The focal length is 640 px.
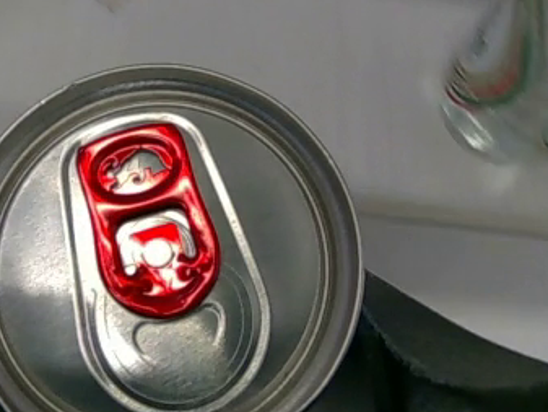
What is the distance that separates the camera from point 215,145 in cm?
9.2

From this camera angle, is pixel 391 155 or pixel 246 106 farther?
pixel 391 155

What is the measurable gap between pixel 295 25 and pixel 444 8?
8.5cm

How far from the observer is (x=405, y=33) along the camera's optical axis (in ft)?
1.08

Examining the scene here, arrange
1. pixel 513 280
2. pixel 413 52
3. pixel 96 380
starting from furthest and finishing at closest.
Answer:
pixel 513 280 > pixel 413 52 > pixel 96 380

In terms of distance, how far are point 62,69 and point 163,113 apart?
206 mm

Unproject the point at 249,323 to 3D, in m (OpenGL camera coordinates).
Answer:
(-0.003, -0.016, -0.087)

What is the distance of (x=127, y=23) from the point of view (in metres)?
0.29

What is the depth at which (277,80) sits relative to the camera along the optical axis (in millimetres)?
300

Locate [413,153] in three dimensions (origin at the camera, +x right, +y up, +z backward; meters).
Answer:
(0.064, 0.025, -0.302)

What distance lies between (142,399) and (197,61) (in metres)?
0.23

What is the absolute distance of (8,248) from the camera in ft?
0.29

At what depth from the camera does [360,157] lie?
29.5cm

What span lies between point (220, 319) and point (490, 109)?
0.22 m

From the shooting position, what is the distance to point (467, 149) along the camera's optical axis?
1.013 feet

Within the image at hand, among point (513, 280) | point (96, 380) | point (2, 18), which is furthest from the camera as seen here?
point (513, 280)

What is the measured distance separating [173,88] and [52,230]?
2.7 centimetres

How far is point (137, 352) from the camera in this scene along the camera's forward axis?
0.277 ft

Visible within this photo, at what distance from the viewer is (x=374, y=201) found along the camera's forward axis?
0.952 ft

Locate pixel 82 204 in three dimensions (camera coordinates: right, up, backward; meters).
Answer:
(-0.027, 0.000, -0.089)

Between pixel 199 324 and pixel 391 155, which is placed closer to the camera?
pixel 199 324

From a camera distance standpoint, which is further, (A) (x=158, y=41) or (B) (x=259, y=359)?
(A) (x=158, y=41)
